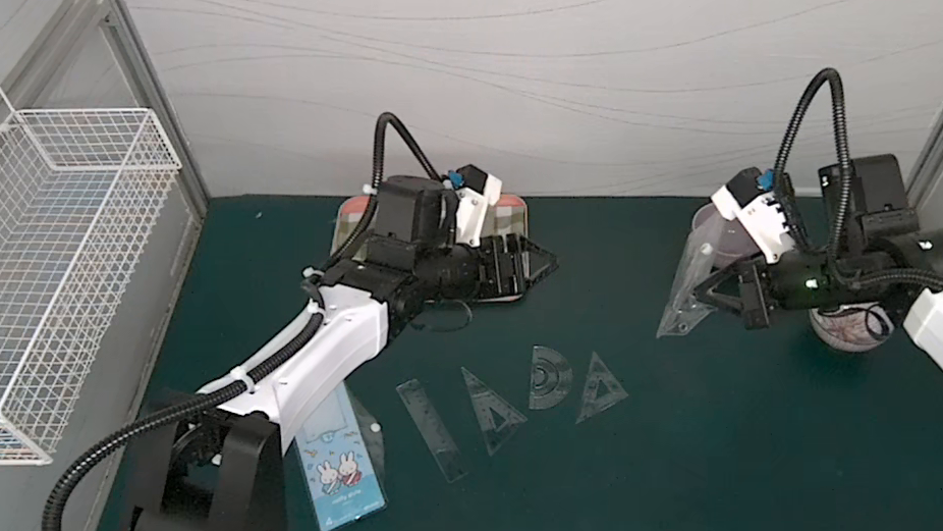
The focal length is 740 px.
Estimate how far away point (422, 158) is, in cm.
80.4
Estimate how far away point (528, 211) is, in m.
1.213
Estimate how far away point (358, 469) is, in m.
0.928
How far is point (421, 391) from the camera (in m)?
1.011
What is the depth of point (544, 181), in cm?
124.2
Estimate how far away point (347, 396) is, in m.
1.004
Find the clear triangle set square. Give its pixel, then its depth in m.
(600, 401), 1.007 m
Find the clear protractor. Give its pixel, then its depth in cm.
(549, 376), 102.9 cm
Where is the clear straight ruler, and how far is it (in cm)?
(414, 399), 100.8 cm
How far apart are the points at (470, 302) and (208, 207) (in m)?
0.653
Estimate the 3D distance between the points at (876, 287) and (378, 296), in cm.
40.5
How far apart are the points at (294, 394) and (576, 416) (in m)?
0.518
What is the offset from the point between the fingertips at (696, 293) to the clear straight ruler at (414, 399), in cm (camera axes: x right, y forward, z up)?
-33.3, 21.5, -14.9
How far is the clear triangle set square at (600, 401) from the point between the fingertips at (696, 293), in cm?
27.5
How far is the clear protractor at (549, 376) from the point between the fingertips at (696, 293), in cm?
30.5
